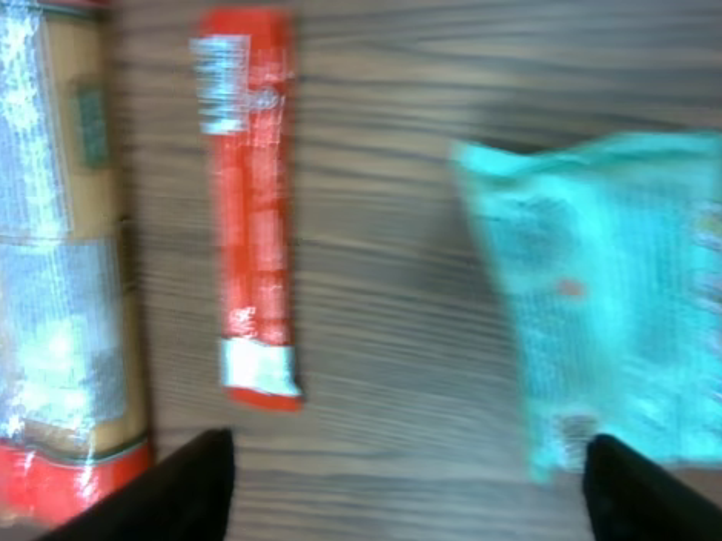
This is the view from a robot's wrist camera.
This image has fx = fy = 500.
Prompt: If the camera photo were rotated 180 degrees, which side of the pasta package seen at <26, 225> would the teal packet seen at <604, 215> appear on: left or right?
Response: Left

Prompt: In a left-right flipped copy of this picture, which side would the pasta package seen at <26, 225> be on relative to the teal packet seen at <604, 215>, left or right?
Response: Right

